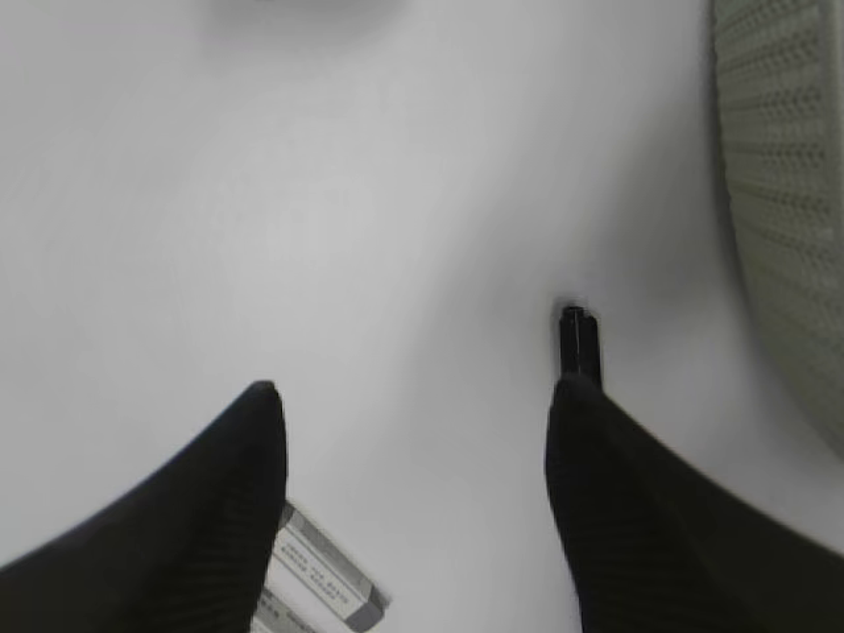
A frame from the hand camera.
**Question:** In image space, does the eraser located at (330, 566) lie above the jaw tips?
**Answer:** no

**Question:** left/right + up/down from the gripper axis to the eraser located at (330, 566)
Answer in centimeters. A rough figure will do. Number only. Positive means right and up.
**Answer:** [-3, -13]

